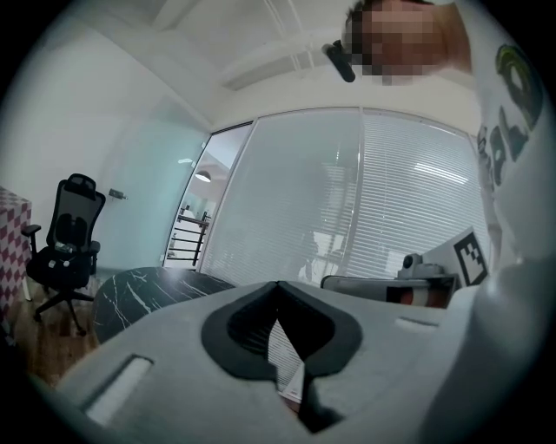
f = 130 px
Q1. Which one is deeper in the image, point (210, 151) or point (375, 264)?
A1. point (210, 151)

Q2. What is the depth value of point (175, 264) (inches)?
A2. 77.4

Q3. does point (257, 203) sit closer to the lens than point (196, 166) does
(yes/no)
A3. yes

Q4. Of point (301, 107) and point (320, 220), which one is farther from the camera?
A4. point (301, 107)

